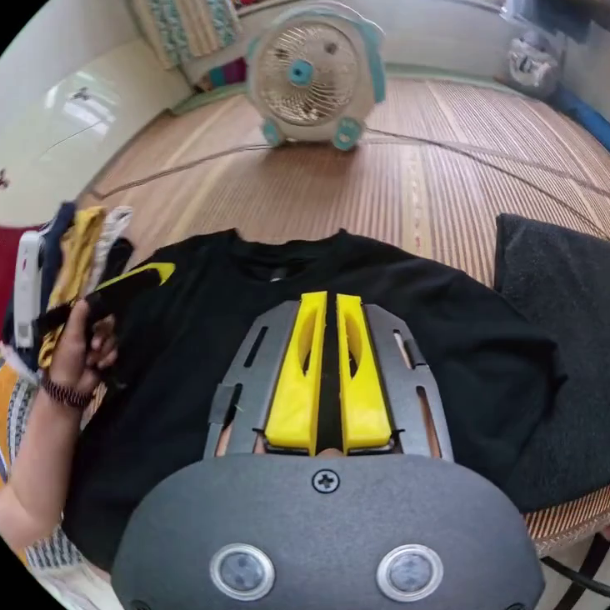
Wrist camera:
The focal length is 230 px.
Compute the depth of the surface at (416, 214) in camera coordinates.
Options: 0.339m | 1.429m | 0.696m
0.339m

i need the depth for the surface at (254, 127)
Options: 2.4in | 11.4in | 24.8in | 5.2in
24.8in

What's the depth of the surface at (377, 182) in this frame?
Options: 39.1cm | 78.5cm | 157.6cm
39.1cm

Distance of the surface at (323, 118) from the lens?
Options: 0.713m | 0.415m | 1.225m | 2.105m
0.415m

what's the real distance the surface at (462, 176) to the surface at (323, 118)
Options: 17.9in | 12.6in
12.6in

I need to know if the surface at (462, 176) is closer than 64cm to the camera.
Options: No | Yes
Yes

